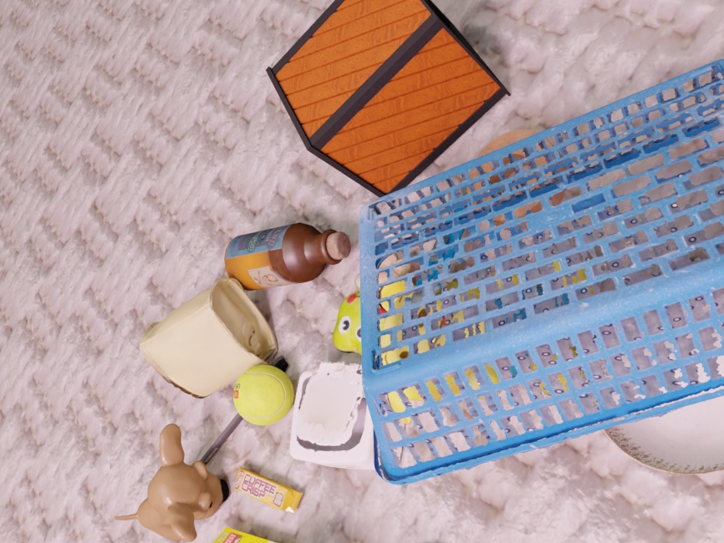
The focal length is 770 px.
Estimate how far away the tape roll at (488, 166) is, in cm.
73.6
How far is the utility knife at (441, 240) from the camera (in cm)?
73.2
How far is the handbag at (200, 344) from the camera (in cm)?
88.4
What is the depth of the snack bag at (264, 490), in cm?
82.4
